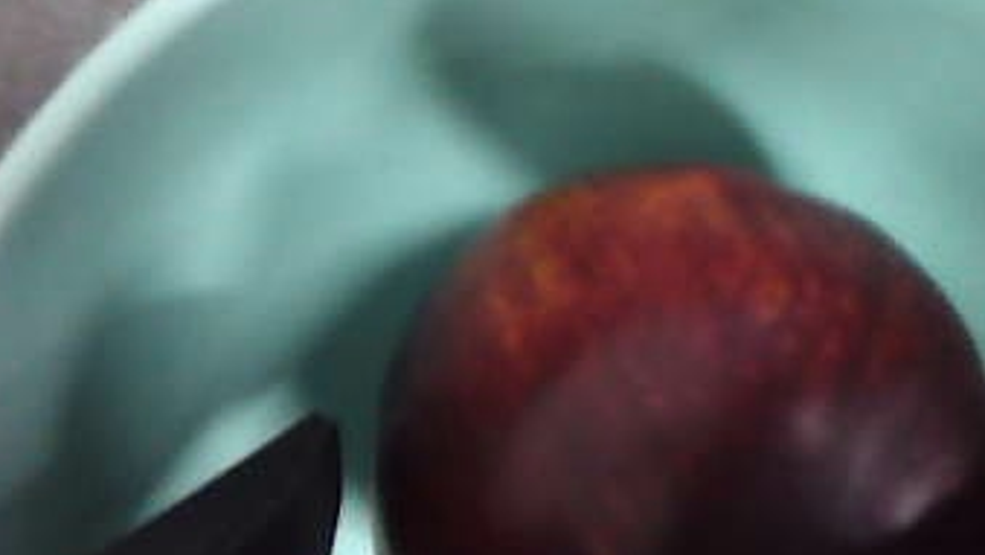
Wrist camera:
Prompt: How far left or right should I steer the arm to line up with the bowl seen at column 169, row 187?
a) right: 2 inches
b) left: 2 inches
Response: b

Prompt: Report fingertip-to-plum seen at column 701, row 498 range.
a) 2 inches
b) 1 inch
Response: b

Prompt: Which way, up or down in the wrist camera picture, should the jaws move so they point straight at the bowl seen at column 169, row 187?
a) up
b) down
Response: a

